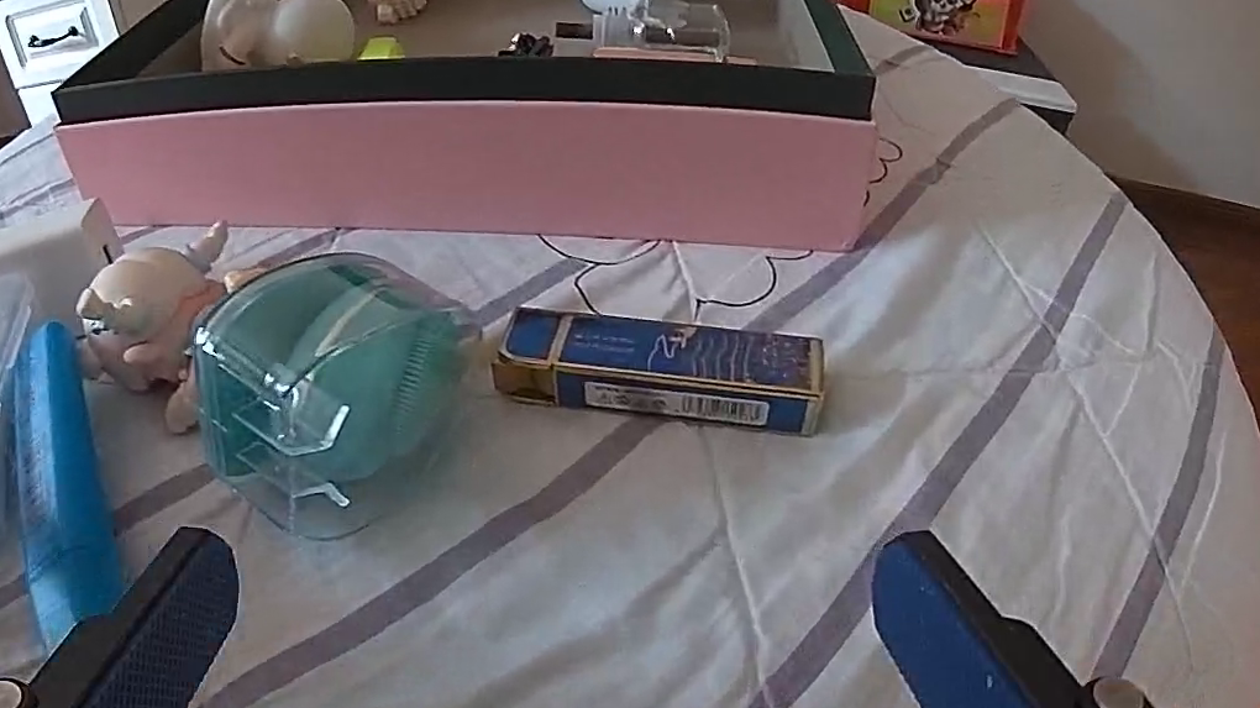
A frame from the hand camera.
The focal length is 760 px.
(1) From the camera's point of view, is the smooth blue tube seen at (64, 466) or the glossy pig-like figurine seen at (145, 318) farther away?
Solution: The glossy pig-like figurine lies farther out.
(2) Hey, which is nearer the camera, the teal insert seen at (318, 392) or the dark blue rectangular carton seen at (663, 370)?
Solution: the teal insert
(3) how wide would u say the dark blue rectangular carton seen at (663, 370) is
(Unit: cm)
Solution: Maybe 2.3 cm.
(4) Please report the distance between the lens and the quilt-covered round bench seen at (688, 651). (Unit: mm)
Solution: I'd estimate 139 mm.
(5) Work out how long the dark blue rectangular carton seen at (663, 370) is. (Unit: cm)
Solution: It measures roughly 8.0 cm.
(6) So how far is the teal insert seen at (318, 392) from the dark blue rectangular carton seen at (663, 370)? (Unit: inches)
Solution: Just about 3.2 in.
